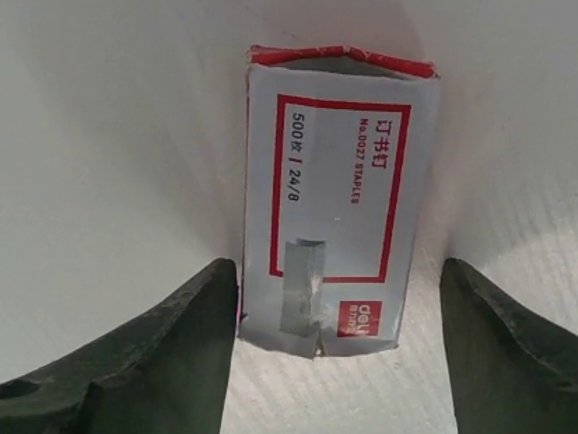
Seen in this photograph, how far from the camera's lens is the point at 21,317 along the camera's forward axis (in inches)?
6.89

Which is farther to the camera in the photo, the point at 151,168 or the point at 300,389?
the point at 300,389

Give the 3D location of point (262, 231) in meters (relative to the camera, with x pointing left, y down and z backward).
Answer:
(0.005, 0.003, -0.133)

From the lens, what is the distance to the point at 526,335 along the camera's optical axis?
92mm

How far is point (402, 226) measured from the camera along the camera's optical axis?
5.11 inches

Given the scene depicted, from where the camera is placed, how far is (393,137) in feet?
0.393

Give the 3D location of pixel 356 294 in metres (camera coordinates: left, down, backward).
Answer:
(-0.016, 0.018, -0.138)

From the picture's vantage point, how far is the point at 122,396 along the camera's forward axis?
7.4cm

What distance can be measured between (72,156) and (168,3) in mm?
45

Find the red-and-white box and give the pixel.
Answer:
(343, 167)

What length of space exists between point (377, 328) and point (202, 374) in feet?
0.152

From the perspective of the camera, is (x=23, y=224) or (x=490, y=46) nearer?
(x=490, y=46)

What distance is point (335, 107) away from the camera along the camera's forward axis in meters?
0.118

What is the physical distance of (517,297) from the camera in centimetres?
14.9

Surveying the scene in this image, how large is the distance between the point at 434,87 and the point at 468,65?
0.014 meters

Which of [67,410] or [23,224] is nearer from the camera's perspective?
[67,410]

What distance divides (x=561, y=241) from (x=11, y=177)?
0.444ft

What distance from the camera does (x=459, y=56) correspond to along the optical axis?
0.125m
